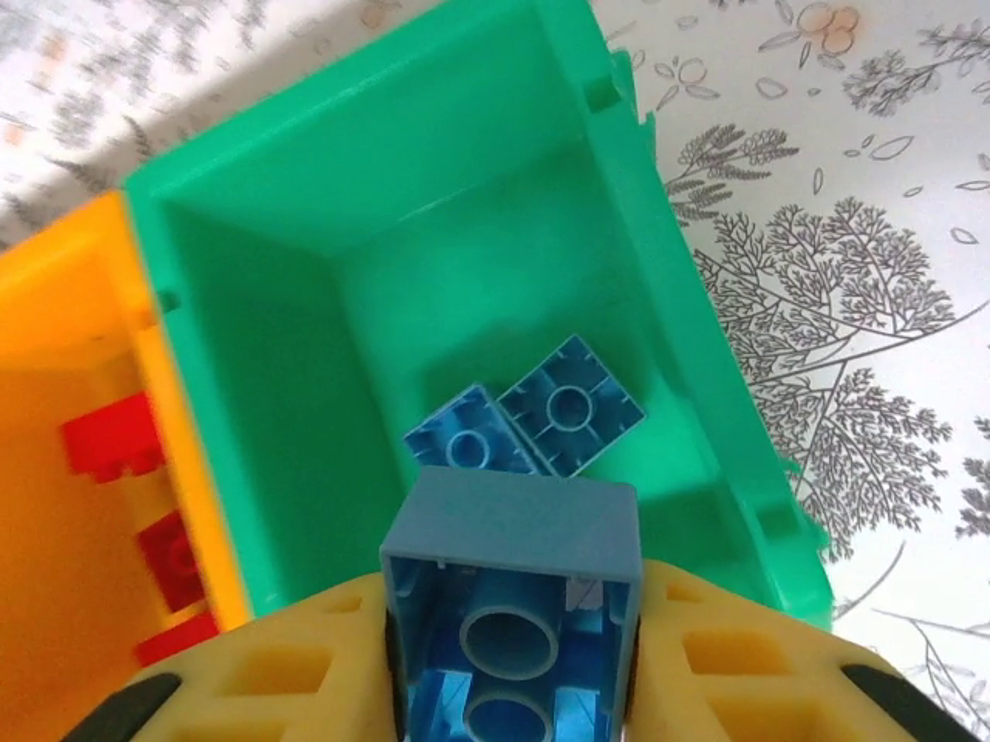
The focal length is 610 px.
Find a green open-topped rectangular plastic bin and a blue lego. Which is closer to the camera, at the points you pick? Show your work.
Green open-topped rectangular plastic bin: at (382, 240), depth ~ 21.3 cm
Blue lego: at (514, 571), depth ~ 7.8 cm
Depths: 7.8 < 21.3
Closer to the camera: blue lego
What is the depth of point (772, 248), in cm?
18.3
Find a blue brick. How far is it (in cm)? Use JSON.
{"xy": [469, 433], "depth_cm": 18.2}
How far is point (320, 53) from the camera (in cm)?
22.3
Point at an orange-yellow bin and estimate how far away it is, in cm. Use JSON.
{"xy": [84, 343], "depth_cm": 22.1}
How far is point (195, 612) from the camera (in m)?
0.222
